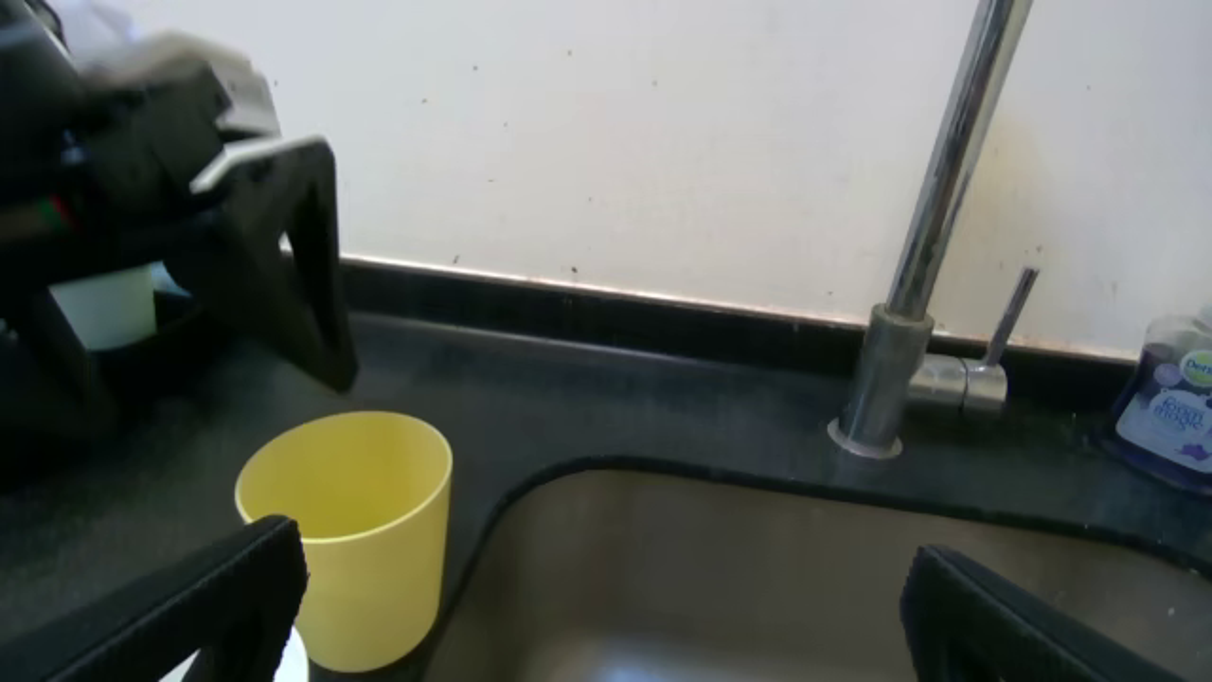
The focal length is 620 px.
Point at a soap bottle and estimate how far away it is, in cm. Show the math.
Location: (1159, 427)
Edges: (1158, 319), (1158, 476)
Size in the image = 476 - 319 = 157 px
Physical size ≈ 9.7 cm
Depth = focal length * physical size / size in the image = 620 * 9.7 / 157 = 38.3 cm
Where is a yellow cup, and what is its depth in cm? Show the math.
Location: (351, 472)
Edges: (316, 421), (421, 638)
Size in the image = sqrt((421 - 316)^2 + (638 - 421)^2) = 241 px
Physical size ≈ 9.2 cm
Depth = focal length * physical size / size in the image = 620 * 9.2 / 241 = 23.7 cm
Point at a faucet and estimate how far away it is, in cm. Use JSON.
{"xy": [902, 377], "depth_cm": 35.3}
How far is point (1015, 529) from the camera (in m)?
0.337
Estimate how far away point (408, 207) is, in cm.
46.1
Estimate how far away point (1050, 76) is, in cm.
37.2
